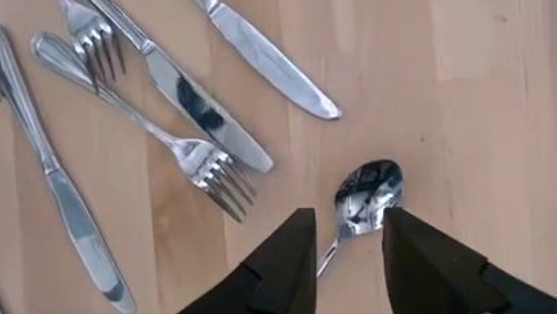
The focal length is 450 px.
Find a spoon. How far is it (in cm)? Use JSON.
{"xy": [364, 195], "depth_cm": 26.3}
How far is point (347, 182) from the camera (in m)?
0.27
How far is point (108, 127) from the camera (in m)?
0.29
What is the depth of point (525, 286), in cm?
6.7
